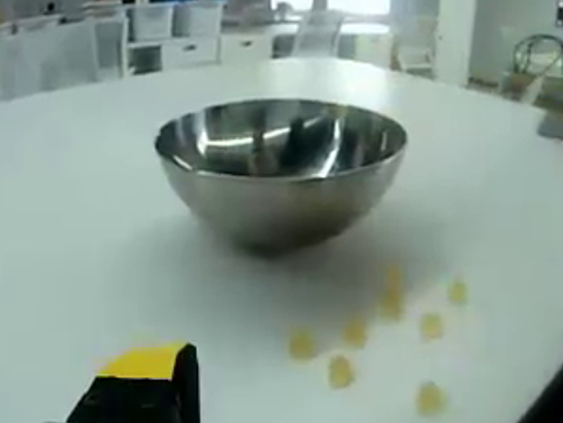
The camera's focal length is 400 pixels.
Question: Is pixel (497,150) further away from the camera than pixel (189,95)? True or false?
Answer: False

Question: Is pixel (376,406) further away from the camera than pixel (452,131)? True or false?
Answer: False

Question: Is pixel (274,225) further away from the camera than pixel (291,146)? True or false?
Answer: False

